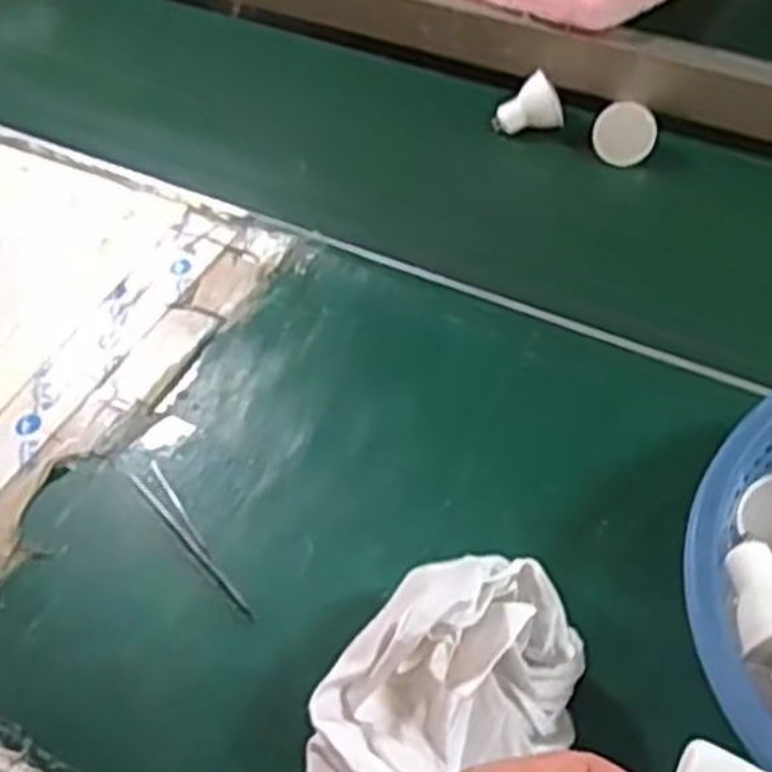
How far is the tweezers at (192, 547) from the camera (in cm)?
57.7
